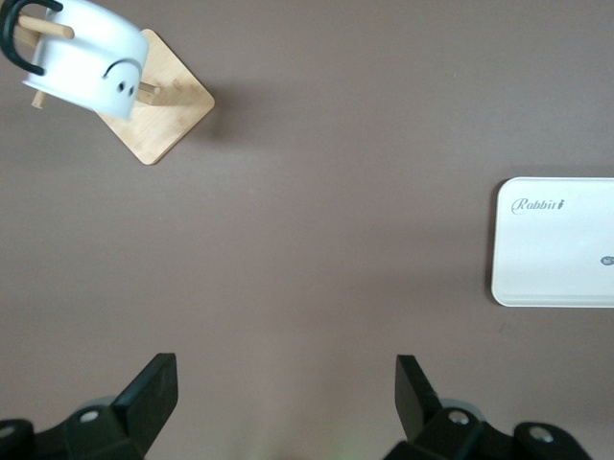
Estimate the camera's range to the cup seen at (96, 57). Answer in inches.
13.2 in
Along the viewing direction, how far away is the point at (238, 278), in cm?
65.1 cm
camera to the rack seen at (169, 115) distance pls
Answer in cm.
61.1 cm
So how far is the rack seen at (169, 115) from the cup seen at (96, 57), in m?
0.281 m
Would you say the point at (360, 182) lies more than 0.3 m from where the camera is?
yes
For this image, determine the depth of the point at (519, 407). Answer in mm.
668 mm
